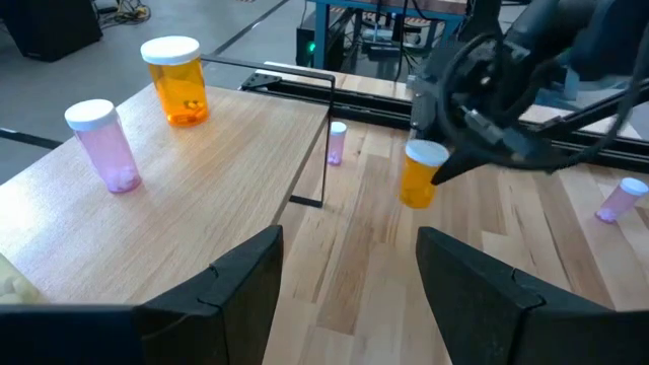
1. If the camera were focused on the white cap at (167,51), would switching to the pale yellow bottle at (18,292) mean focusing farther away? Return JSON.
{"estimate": "no"}
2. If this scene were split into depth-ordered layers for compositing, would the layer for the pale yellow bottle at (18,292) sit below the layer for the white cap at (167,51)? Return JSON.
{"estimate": "no"}
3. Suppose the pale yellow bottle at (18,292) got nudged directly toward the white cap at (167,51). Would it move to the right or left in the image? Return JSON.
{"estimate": "right"}
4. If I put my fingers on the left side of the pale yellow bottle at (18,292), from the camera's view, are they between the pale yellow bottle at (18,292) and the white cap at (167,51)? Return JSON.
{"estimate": "no"}
